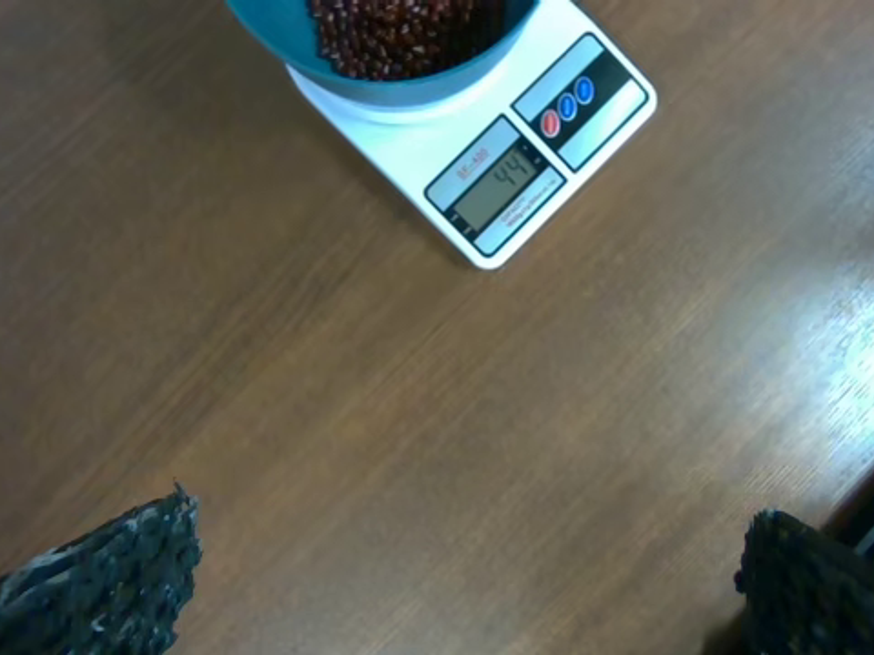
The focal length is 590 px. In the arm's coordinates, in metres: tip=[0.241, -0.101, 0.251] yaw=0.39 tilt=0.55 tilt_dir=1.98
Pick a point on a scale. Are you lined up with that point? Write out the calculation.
Scale: pixel (497, 148)
Going straight down, the gripper lands at: (482, 426)
Offset right in the image ~ 0.008 m
Offset up in the image ~ 0.163 m
Image right, in the arm's axes = (cos(yaw), sin(yaw)) = (cos(0.39), sin(0.39)) = (0.925, 0.380)
Image up, in the arm's axes = (-sin(yaw), cos(yaw)) = (-0.380, 0.925)
Move = offset right * image right + offset up * image up = 0.008 * (0.925, 0.380) + 0.163 * (-0.380, 0.925) = (-0.055, 0.154) m
Goal = tip + move = (0.241, -0.101) + (-0.055, 0.154) = (0.186, 0.053) m
Length of the move = sqrt((-0.055)**2 + 0.154**2) = 0.164 m
Lined up (within 0.02 m)? 0.164 >= 0.02, so no
